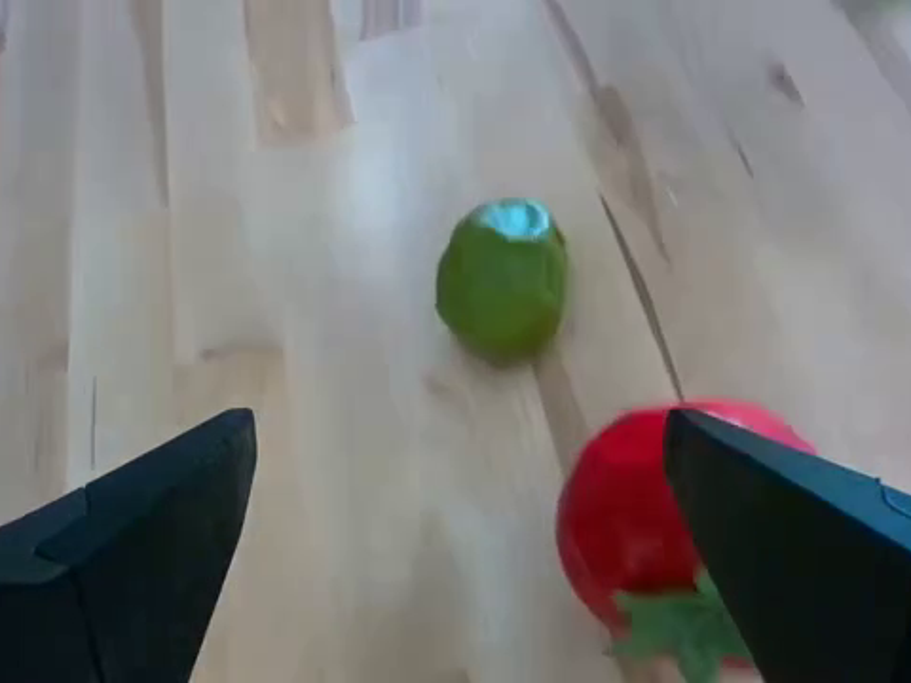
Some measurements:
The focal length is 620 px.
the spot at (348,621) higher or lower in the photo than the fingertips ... lower
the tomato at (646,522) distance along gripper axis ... 2 centimetres
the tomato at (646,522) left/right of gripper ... right
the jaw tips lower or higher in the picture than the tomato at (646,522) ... higher
